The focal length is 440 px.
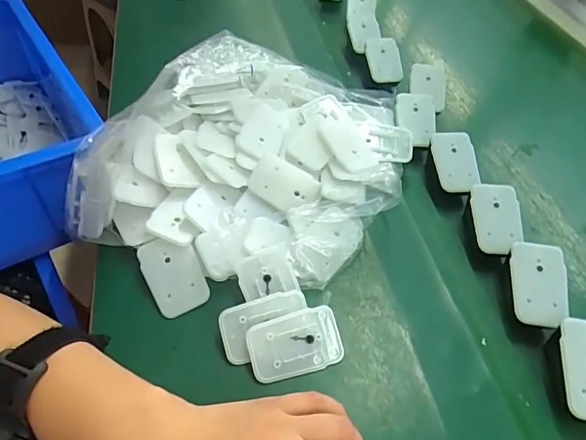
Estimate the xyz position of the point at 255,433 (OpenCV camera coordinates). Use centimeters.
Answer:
(-2.1, 12.0, 24.7)

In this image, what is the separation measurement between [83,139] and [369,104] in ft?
0.987

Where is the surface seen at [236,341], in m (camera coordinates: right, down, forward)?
(-0.043, 0.093, 0.335)

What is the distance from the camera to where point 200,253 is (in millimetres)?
360

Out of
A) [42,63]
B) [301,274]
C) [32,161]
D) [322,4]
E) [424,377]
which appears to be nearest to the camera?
[424,377]

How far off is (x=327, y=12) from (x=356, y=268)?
45.4 cm

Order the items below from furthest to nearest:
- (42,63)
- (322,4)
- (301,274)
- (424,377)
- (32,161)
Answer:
(322,4) → (42,63) → (32,161) → (301,274) → (424,377)

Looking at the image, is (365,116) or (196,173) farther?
(365,116)

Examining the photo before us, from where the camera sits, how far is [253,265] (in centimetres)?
36.1

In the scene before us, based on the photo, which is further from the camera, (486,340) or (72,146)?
(72,146)

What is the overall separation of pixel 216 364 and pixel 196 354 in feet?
0.057

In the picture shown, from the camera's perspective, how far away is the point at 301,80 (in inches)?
19.19

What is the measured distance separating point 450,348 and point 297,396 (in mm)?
133

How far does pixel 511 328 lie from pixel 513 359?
26 mm

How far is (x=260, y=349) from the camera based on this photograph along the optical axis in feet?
1.081

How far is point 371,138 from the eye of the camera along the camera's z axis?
453 millimetres

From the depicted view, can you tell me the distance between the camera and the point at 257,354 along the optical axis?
1.080 feet

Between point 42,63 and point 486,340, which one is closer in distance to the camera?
point 486,340

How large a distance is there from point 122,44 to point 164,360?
0.733 metres

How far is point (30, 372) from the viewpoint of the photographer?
10.25 inches

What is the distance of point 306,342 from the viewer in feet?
1.092

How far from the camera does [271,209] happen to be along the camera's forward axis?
411mm

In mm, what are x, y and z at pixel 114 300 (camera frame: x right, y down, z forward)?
(-154, 70, 379)
